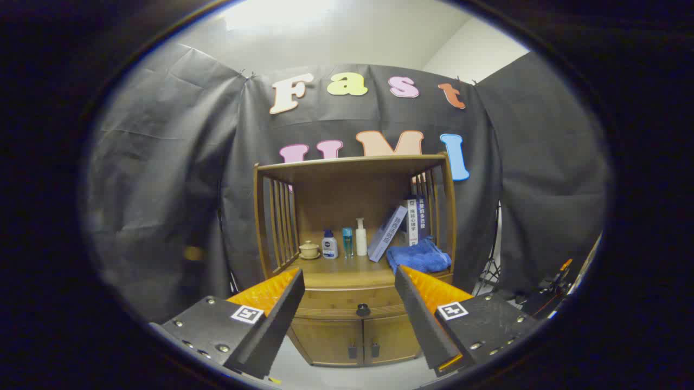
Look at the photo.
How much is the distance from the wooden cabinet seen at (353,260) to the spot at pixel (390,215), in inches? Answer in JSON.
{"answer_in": 9.9}
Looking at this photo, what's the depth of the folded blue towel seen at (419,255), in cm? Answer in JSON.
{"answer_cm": 48.0}
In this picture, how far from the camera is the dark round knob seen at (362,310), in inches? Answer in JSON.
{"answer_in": 15.7}
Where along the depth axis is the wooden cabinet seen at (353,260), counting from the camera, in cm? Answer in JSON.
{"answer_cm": 66.1}
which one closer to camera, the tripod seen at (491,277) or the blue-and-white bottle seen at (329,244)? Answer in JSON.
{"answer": "blue-and-white bottle"}
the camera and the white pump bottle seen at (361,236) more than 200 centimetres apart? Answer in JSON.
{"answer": false}
